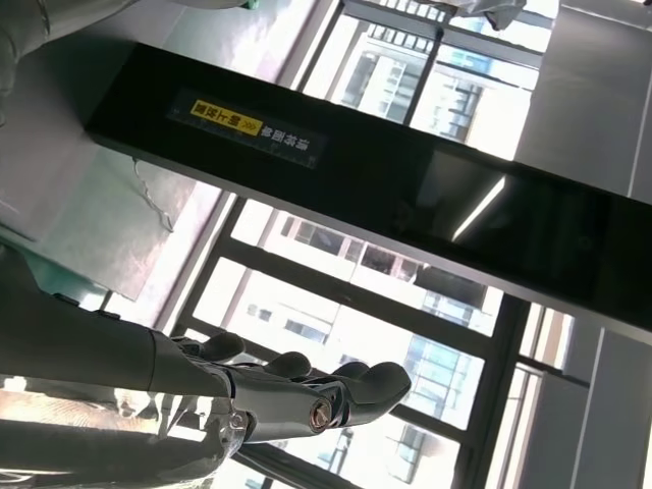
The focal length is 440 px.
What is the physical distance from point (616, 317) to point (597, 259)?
0.210 ft

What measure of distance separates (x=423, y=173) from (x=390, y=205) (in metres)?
0.057

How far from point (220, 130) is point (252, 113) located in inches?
1.81

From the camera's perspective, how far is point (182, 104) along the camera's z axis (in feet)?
1.816

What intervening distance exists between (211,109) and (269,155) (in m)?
0.102

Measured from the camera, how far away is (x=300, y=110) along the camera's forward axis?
55.6 centimetres

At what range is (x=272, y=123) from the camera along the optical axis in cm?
54.8

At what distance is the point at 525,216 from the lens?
0.517 m

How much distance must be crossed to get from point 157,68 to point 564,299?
1.870 ft

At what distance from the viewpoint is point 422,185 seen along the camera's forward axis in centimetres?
52.8

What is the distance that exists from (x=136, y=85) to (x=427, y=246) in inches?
16.74

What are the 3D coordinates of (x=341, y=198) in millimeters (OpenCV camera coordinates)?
(17, -54, 521)

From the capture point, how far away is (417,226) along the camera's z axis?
0.513 metres

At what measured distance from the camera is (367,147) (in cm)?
54.1

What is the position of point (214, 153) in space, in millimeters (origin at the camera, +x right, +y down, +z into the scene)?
(-138, -112, 532)

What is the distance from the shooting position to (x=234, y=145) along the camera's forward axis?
53.7 centimetres

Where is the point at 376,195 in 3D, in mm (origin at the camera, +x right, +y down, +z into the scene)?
(58, -58, 523)

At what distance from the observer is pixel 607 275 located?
0.496 meters
